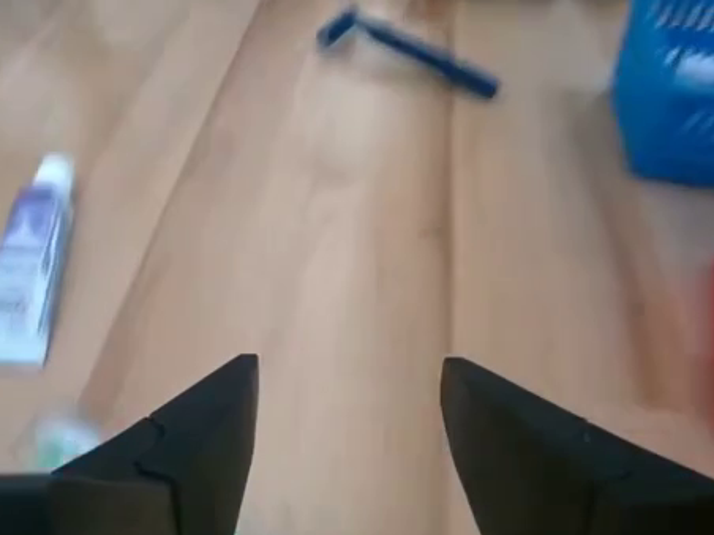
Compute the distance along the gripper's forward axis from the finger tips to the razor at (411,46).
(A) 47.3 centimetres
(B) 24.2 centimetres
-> (B)
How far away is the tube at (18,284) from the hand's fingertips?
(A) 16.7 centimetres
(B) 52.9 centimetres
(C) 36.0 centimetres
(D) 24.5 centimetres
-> (A)
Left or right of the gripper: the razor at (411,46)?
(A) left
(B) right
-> (B)
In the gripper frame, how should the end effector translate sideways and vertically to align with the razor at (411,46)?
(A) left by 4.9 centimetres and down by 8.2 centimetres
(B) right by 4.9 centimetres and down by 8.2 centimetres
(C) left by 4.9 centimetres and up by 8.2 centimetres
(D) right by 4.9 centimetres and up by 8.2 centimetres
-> (D)
